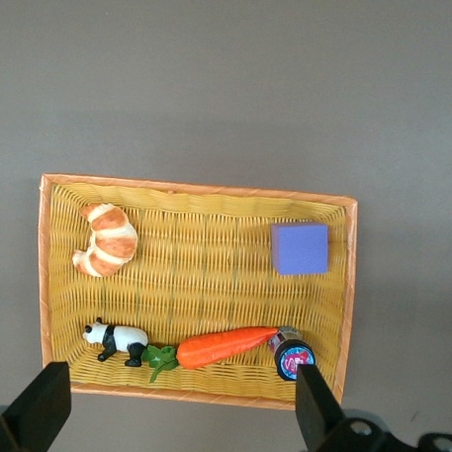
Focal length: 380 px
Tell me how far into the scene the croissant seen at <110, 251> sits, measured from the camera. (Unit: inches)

19.2 inches.

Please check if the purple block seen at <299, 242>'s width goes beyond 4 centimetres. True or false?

True.

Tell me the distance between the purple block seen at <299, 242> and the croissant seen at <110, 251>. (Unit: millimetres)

237 millimetres.

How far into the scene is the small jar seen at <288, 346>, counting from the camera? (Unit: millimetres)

472 millimetres.

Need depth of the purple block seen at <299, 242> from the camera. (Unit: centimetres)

47.1 centimetres.

